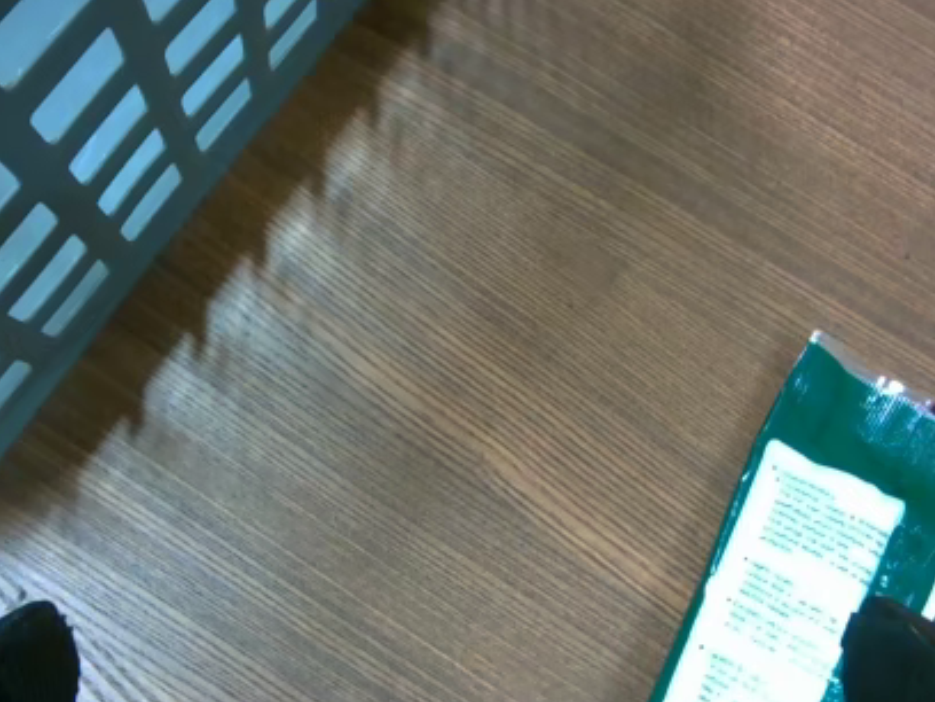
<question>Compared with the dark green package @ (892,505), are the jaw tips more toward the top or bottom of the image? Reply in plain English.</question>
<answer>The jaw tips are nearer the bottom of the image than the dark green package @ (892,505).</answer>
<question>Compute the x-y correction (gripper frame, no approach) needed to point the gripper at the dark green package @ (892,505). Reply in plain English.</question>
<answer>Move 154 mm right and 85 mm down.</answer>
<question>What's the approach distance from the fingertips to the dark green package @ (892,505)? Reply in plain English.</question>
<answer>149 mm or so.</answer>
